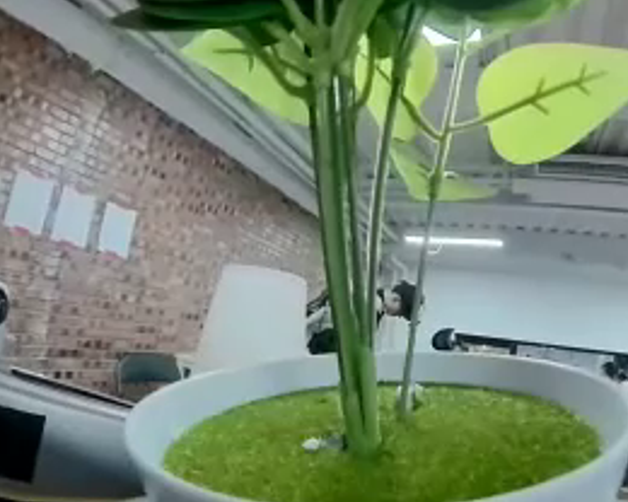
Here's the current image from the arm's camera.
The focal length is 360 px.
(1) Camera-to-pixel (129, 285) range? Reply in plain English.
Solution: The range from the camera to pixel (129, 285) is 2.42 m.
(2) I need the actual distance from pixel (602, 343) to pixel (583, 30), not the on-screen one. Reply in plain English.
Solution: Taking depth into account, pixel (602, 343) and pixel (583, 30) are 4.14 m apart.
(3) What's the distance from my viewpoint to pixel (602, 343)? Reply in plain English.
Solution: By my estimate, pixel (602, 343) is 3.96 m from the camera.
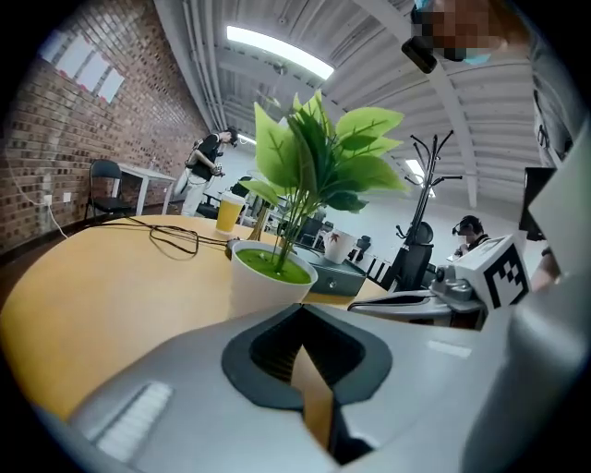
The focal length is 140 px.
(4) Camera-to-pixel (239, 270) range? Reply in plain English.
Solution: The range from the camera to pixel (239, 270) is 0.13 m.
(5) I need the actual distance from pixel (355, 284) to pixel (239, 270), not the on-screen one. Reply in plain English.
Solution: Taking depth into account, pixel (355, 284) and pixel (239, 270) are 0.33 m apart.
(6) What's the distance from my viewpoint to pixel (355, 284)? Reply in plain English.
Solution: By my estimate, pixel (355, 284) is 0.36 m from the camera.
